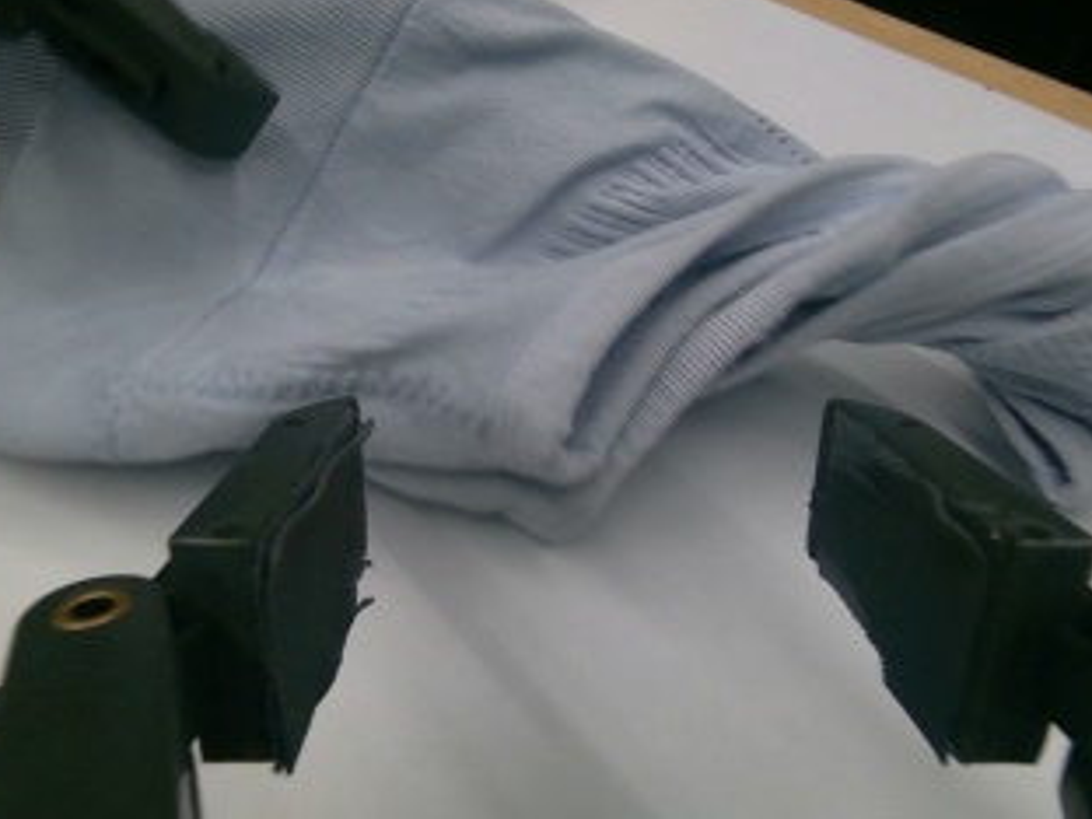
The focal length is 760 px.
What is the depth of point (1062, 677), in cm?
6.7
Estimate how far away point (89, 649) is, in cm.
5.8
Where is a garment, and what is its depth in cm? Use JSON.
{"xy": [516, 243], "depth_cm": 17.7}
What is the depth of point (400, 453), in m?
0.16
